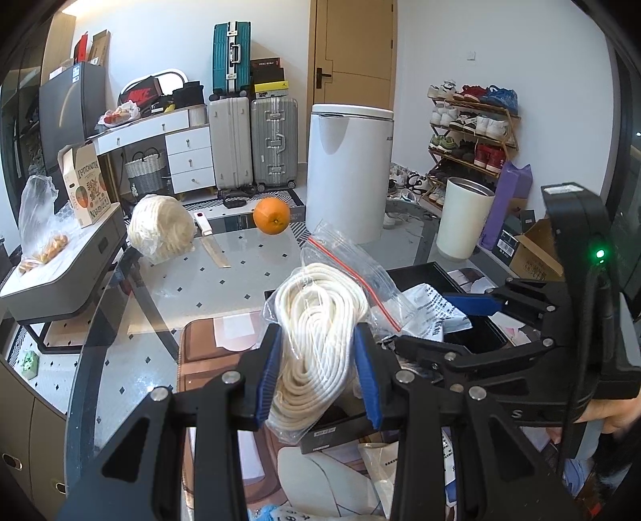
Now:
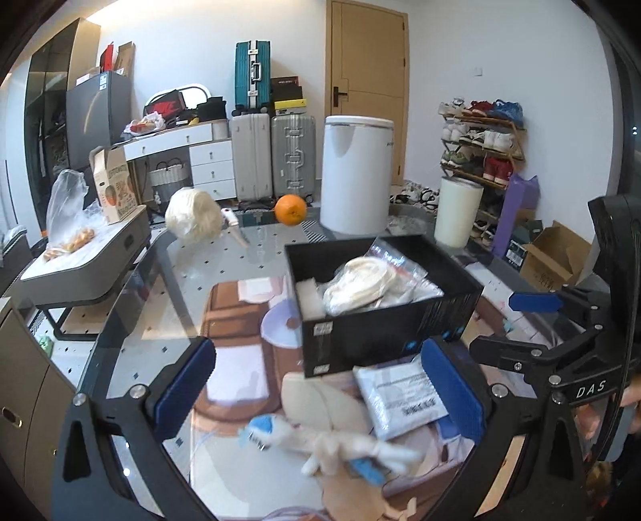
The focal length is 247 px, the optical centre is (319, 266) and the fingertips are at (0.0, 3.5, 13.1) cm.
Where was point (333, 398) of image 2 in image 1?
[336, 474]
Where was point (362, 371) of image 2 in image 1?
[368, 448]
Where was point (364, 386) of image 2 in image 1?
[370, 463]
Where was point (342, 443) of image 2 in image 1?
out of view
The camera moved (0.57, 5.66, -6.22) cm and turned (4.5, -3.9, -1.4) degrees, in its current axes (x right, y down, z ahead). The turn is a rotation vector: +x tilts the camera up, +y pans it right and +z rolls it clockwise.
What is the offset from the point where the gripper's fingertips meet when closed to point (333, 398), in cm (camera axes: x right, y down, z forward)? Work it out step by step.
Match in image 1: (336, 474)
Lens distortion: too large to triangulate
Depth by eye ≈ 18.4 cm
Right of the camera ≈ 1.2 cm
Down from the camera ≈ 11.0 cm
From the fingertips = (right, down, depth) - fingertips = (1.2, 11.0, 18.4) - (0.0, 3.5, 13.1) = (1.2, 7.5, 5.3) cm
Between the fingers? no
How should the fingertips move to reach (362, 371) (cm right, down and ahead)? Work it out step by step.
Match in image 1: (368, 448)
Lens distortion: too large to triangulate
Depth by eye ≈ 19.1 cm
Right of the camera ≈ 3.6 cm
Down from the camera ≈ 8.8 cm
From the fingertips = (right, down, depth) - fingertips = (3.6, 8.8, 19.1) - (0.0, 3.5, 13.1) = (3.6, 5.3, 6.0) cm
Between the fingers? no
